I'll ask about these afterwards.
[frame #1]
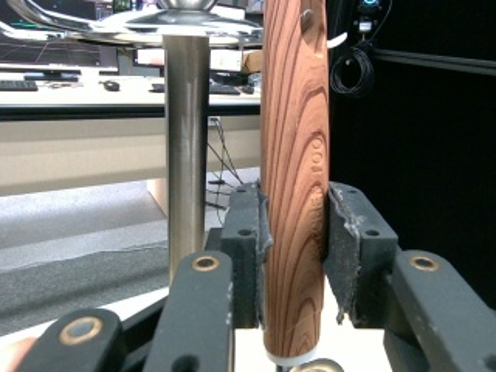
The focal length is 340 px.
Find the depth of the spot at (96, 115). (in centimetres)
112.9
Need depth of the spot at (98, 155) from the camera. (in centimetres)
162.6
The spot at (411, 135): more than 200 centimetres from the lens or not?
No
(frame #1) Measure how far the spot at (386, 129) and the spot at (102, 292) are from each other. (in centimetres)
136.0
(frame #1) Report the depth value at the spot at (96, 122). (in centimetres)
156.4
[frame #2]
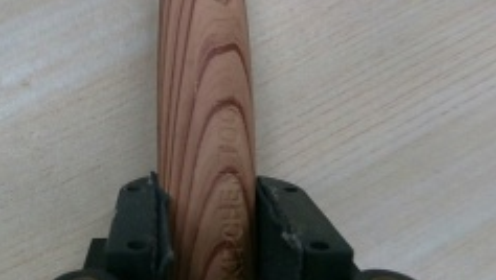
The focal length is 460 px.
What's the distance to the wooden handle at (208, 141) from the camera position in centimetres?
9.3
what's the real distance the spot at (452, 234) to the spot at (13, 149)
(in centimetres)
12.0
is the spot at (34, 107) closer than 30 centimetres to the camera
Yes
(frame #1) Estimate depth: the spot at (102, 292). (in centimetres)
151.3
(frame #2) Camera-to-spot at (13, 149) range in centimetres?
10.7
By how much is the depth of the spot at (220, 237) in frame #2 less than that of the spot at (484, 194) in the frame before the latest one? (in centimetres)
83.6
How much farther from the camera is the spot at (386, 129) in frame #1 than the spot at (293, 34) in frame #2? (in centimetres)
105.4
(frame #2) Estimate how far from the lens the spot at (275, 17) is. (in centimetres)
12.6
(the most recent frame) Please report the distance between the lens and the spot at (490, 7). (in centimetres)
14.1
